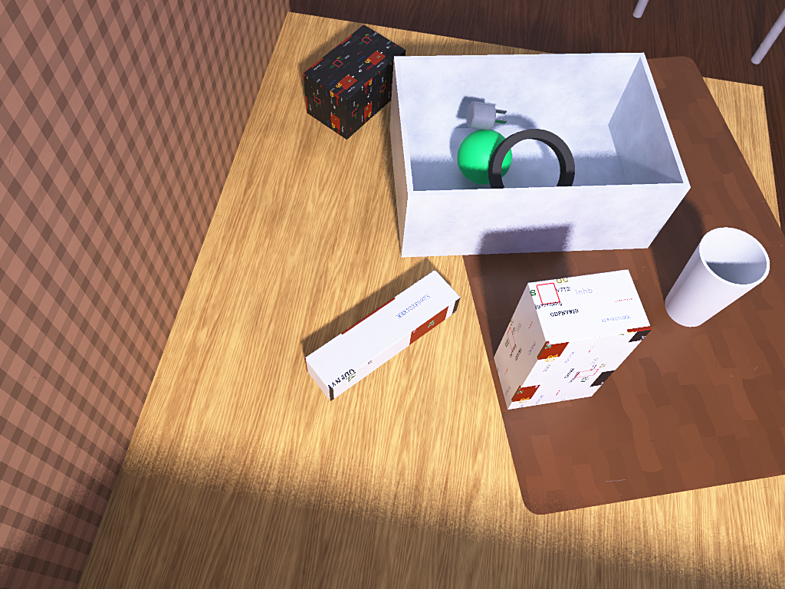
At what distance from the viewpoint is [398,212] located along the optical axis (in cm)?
80.9

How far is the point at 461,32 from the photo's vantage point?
2034mm

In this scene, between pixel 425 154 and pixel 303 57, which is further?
pixel 303 57

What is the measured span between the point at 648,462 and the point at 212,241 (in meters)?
0.539

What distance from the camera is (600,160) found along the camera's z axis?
872mm

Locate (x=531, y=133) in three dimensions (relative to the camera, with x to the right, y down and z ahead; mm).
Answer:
(159, -184, 765)

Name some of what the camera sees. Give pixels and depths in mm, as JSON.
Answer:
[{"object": "box", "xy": [569, 337], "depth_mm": 564}, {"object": "plug", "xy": [483, 116], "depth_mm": 784}]

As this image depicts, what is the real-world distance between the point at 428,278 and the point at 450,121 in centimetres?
25.1

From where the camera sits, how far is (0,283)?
423 millimetres

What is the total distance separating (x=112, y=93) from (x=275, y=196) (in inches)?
12.44

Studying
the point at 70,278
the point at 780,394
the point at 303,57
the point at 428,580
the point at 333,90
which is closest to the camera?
the point at 70,278

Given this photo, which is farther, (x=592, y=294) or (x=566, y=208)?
(x=566, y=208)

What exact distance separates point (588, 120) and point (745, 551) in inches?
21.41

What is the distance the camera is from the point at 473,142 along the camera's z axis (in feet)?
2.616

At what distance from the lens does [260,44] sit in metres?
0.877

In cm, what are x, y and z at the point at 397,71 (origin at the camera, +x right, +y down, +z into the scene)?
(0.6, -25.5, 76.9)

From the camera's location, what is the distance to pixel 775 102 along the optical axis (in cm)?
195.6

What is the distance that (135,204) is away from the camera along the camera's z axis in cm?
59.3
